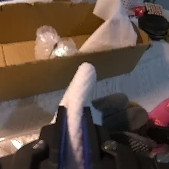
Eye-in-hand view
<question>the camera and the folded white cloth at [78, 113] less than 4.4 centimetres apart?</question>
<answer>No</answer>
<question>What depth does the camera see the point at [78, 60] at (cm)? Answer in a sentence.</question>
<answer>The point at [78, 60] is at a depth of 17.9 centimetres.</answer>
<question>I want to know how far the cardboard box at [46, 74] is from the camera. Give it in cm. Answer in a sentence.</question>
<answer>Seen from the camera, the cardboard box at [46, 74] lies at a depth of 17.5 centimetres.</answer>
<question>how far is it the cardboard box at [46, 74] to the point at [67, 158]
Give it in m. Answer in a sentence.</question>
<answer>The real-world distance between the cardboard box at [46, 74] and the point at [67, 158] is approximately 0.102 metres.</answer>
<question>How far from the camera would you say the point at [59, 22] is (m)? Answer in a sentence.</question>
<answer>In camera coordinates, the point at [59, 22] has a depth of 0.276 metres.</answer>
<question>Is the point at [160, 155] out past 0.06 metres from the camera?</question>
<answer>Yes</answer>
